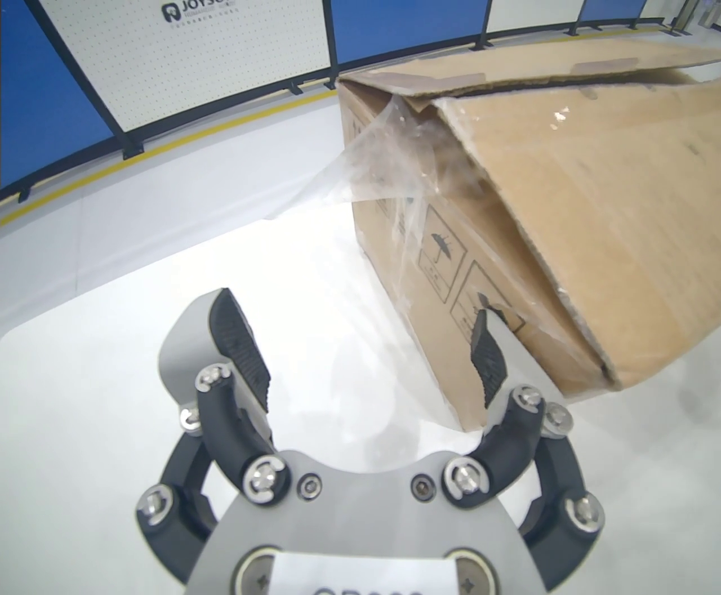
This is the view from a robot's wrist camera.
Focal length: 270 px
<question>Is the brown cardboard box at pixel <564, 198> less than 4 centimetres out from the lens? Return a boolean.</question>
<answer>false</answer>
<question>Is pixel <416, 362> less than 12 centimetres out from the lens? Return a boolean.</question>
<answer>false</answer>
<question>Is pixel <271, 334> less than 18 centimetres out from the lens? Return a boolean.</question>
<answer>false</answer>
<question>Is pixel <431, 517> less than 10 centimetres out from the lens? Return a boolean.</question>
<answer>true</answer>
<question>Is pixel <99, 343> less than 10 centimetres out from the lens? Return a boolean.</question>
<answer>false</answer>
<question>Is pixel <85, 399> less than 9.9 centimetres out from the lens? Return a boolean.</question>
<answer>false</answer>
